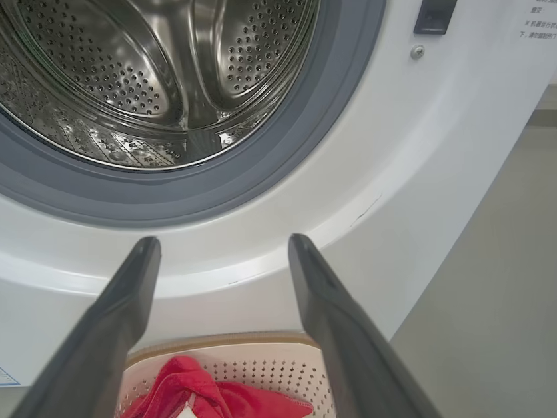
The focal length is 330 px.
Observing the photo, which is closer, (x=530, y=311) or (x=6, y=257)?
(x=6, y=257)

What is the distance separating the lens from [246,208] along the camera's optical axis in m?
0.303

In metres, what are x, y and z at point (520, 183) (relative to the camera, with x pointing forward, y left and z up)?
(1.021, -0.685, 0.073)

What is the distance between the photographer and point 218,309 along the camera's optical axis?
1.171 feet

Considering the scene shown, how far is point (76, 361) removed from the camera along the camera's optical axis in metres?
0.059

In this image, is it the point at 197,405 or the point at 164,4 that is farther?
the point at 164,4

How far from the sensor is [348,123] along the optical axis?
0.268m

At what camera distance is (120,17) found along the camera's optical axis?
18.82 inches

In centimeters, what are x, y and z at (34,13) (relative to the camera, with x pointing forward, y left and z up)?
(44.9, 37.7, 31.0)

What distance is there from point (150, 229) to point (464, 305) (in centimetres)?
61.4

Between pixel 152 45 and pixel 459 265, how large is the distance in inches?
29.07

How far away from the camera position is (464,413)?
503 mm

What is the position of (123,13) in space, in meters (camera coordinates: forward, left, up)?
(0.475, 0.239, 0.306)

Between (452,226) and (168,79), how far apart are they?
1.580ft

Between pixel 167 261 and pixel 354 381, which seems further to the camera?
pixel 167 261

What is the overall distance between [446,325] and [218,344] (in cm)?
44.0

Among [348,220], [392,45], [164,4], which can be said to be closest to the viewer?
[392,45]

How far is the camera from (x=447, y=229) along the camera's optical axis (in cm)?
34.3

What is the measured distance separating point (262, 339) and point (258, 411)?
8.6 centimetres

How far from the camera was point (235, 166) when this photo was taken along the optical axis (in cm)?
28.6

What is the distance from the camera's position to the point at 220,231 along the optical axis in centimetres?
31.1

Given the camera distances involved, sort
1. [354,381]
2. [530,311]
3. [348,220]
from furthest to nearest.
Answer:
1. [530,311]
2. [348,220]
3. [354,381]

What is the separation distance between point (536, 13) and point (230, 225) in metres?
0.263
